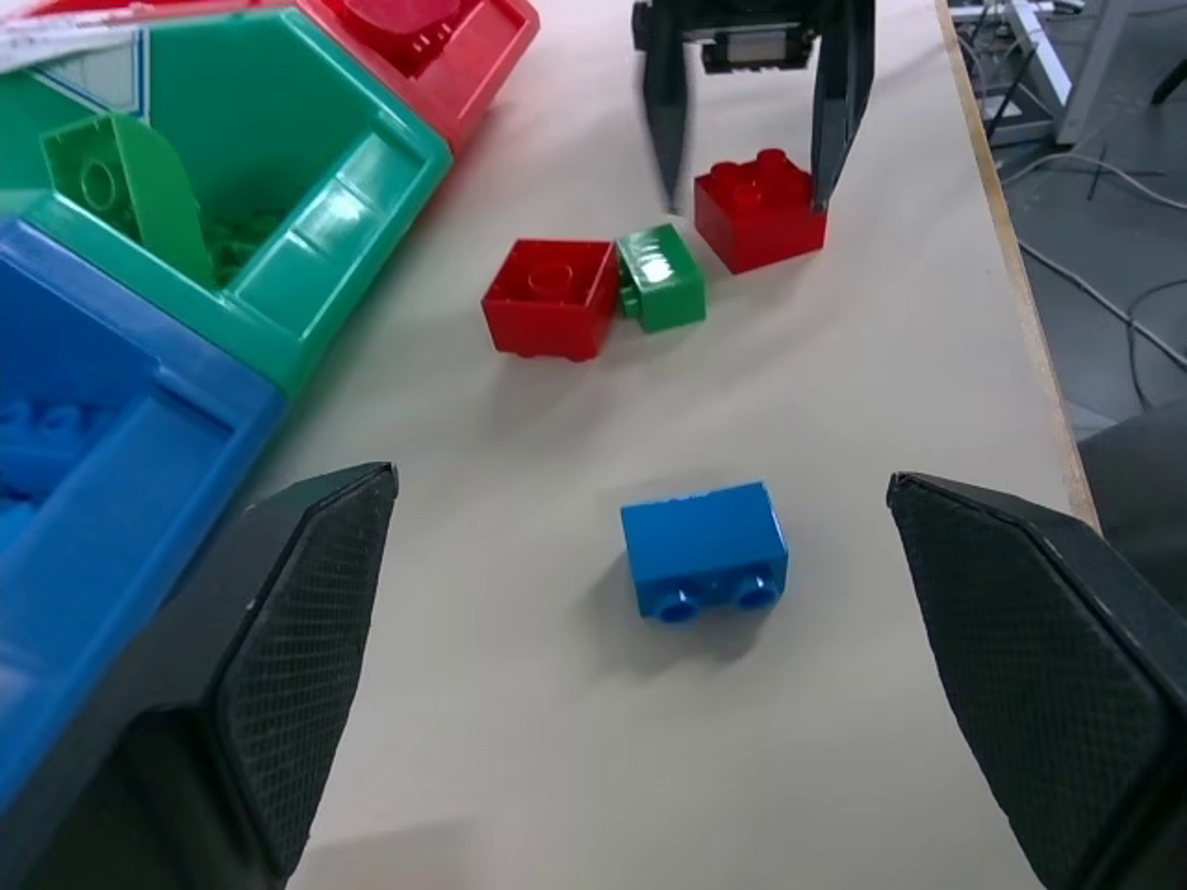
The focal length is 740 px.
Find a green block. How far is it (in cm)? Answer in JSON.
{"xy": [661, 295], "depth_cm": 21.1}
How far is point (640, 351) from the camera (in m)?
0.216
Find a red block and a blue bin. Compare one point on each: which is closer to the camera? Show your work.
Red block: pixel (752, 208), depth: about 22.3 cm
Blue bin: pixel (134, 427), depth: about 15.8 cm
Depths: 15.8 < 22.3
Closer to the camera: blue bin
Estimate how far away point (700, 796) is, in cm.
13.2
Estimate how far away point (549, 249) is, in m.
0.221
